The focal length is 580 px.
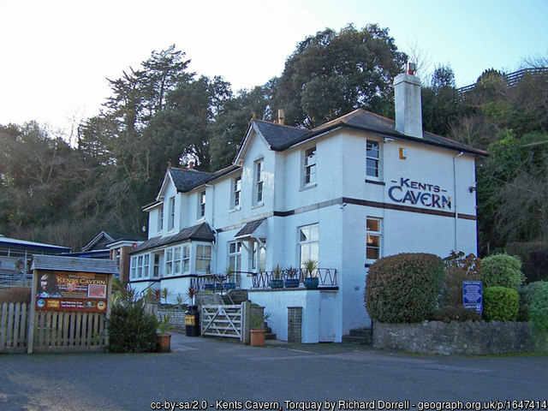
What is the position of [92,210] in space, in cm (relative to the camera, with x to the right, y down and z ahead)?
(-1689, 44, 5425)

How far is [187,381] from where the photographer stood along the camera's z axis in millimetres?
10164

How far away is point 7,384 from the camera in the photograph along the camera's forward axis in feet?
31.6

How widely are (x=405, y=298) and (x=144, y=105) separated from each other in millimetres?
46916

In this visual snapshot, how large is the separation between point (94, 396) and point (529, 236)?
87.4 feet

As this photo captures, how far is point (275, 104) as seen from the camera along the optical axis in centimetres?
4634

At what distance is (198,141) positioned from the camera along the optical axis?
51844mm

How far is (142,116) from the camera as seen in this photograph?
57.8 metres

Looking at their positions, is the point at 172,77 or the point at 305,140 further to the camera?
the point at 172,77

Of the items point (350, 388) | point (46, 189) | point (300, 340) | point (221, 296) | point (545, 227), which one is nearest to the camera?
point (350, 388)

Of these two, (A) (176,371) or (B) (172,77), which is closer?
(A) (176,371)

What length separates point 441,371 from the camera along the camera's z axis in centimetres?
1207

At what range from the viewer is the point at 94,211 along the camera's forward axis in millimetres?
53812

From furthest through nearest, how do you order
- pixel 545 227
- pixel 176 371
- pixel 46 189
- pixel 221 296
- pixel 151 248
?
pixel 46 189 > pixel 151 248 > pixel 545 227 > pixel 221 296 > pixel 176 371

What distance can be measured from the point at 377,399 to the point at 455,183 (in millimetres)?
16783

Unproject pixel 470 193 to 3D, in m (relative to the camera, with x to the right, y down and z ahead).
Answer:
(8.15, -0.48, 24.25)

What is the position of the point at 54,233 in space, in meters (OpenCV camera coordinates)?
(-19.09, 2.42, 50.81)

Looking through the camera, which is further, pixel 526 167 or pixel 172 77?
pixel 172 77

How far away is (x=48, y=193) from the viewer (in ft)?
176

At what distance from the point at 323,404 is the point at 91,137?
51673mm

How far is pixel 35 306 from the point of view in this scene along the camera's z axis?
46.1 feet

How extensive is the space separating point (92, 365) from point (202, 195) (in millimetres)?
20298

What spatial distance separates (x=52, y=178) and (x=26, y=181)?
2.38m
